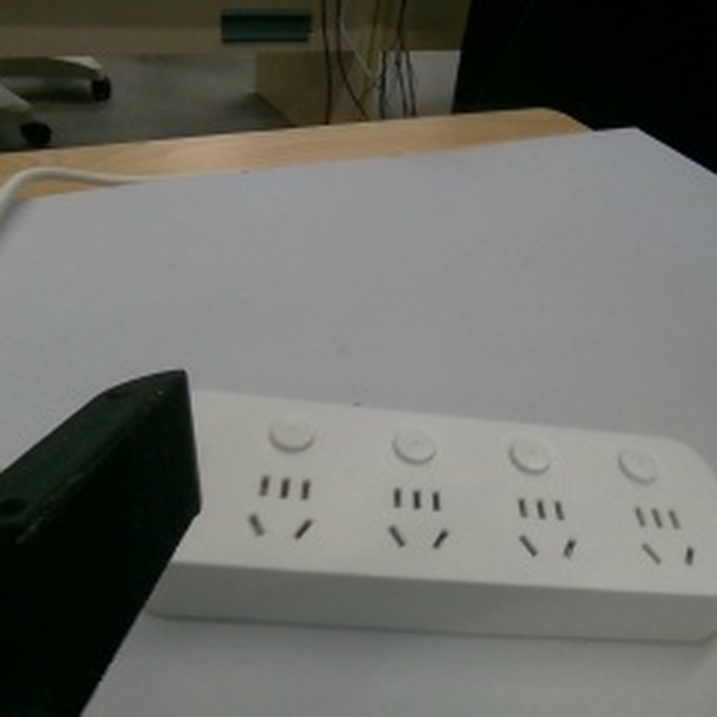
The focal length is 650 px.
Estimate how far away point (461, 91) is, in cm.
169.9
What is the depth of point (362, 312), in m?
0.325
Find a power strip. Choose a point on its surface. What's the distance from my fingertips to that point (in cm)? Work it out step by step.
Where the fingertips would meet: pixel (464, 401), depth ≈ 11.4 cm
Power strip: pixel (392, 521), depth ≈ 20.0 cm
Forward = object depth − fingertip depth = 20.0 − 11.4 = 8.6 cm
Right of the fingertips ≈ -1.5 cm
Down from the fingertips ≈ 4.3 cm
Distance = √(forward² + right² + down²) = √(8.6² + (-1.5)² + 4.3²) = 9.7 cm
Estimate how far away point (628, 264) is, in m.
0.411
